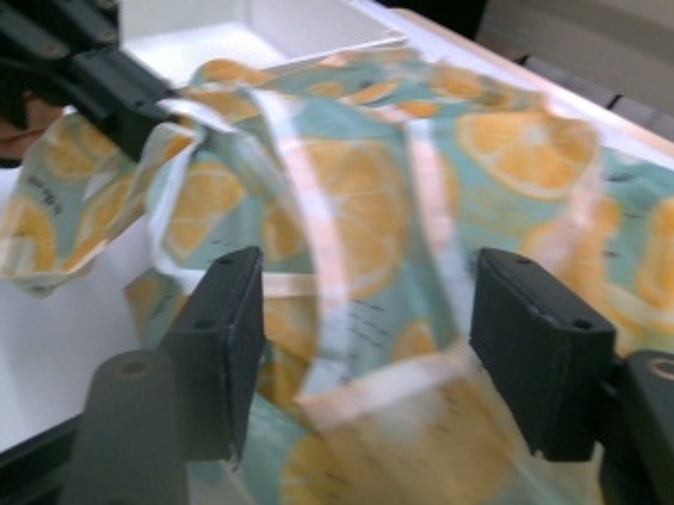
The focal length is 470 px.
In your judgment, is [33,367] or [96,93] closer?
[96,93]

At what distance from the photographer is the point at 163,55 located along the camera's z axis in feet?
1.596

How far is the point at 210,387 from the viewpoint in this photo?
68 millimetres

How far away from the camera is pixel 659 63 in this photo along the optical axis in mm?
1275

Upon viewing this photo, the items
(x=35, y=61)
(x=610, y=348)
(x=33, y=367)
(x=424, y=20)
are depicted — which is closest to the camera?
(x=610, y=348)

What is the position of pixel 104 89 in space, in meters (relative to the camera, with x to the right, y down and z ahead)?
(-0.083, -0.059, 0.166)

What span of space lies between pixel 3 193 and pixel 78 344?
16.4cm

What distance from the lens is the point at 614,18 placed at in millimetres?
1306

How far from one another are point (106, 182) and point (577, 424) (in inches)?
7.27

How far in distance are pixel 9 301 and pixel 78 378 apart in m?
0.076

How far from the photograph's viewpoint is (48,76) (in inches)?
6.68

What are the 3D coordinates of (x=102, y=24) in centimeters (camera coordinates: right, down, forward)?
(-9.3, -9.1, 18.4)

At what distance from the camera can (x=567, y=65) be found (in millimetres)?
1471

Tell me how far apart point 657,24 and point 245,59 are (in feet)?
4.153

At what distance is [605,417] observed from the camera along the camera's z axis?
2.84 inches

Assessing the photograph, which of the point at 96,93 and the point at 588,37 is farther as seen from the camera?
the point at 588,37

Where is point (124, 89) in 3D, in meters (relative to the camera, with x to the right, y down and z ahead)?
(-0.077, -0.059, 0.168)

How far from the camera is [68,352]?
24.1 centimetres

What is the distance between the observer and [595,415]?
75 mm

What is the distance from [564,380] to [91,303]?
10.13 inches

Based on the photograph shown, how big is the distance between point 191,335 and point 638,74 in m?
1.612

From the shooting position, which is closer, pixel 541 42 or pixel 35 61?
pixel 35 61

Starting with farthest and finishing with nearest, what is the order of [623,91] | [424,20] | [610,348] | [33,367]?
[623,91] → [424,20] → [33,367] → [610,348]
